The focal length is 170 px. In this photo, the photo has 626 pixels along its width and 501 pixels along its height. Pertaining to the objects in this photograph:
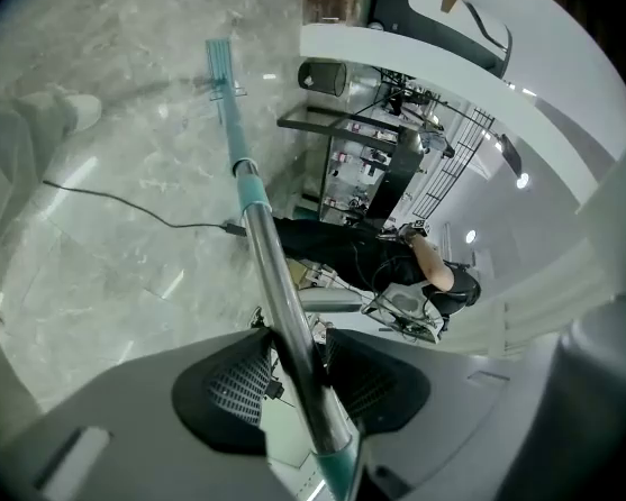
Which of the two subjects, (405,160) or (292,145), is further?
(292,145)

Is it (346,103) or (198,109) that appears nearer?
(198,109)

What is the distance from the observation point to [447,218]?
6.893 metres

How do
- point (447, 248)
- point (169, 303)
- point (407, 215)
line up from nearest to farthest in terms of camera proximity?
point (169, 303) < point (447, 248) < point (407, 215)

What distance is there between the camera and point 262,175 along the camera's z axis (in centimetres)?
103.3

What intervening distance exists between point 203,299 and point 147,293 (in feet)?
1.471

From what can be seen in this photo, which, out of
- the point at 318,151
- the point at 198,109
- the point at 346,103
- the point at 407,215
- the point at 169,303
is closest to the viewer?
the point at 198,109

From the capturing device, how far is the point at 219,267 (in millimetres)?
1011

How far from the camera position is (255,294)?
184.6cm

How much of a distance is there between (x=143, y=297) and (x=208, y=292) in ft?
1.551

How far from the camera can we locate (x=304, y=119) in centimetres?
116.5

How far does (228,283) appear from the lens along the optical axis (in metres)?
1.191

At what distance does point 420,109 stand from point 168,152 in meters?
6.007

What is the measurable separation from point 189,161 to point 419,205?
8927 mm

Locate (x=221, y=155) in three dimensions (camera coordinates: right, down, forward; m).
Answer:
(-0.414, -0.443, 0.655)

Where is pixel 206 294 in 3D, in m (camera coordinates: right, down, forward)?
(-0.697, 0.297, 0.971)

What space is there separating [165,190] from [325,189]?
1.053m

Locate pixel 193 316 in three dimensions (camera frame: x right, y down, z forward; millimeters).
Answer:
(-773, 440, 918)

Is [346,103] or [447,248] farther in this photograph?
[447,248]

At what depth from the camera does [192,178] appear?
0.566 metres

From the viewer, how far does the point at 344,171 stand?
1.220 meters

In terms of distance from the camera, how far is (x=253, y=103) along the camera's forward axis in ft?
2.138

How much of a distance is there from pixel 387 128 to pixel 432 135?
2051mm
